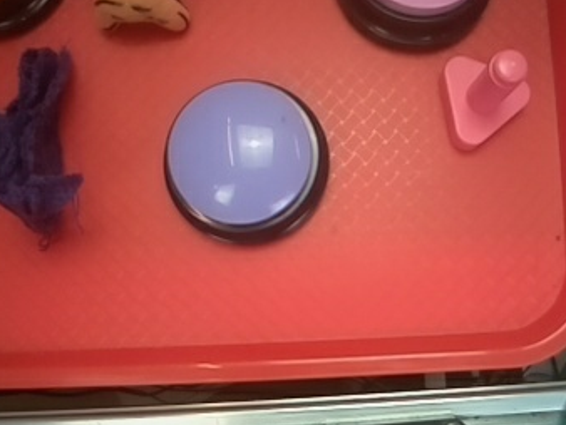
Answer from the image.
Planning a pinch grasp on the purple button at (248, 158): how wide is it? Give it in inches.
Approximately 3.0 in.
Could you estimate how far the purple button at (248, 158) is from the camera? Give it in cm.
Maybe 27.1 cm.
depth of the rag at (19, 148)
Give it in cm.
25.4 cm from the camera.
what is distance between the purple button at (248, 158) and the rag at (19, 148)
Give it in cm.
Somewhere around 10.8 cm.
